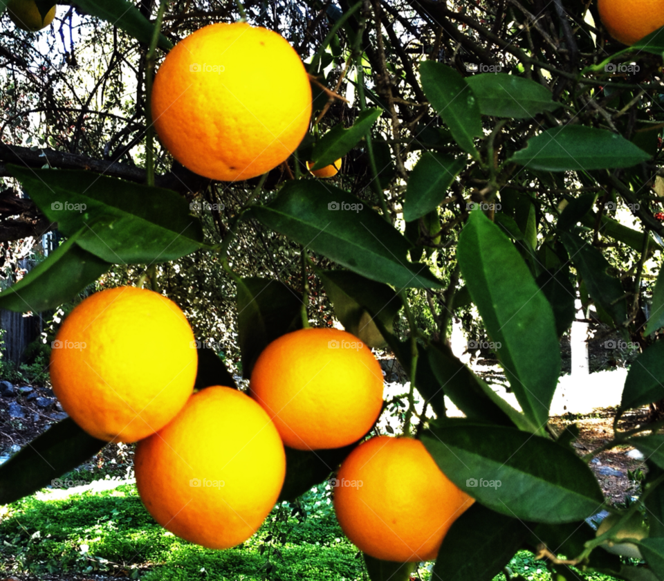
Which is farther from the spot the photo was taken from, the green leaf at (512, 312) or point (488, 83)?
point (488, 83)
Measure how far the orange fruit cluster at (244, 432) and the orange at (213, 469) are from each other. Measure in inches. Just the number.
0.9
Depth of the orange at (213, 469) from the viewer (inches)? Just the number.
19.3
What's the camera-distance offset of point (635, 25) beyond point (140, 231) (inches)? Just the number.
6.0
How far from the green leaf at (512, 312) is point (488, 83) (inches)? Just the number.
6.0
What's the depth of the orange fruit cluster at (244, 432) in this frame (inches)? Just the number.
19.5
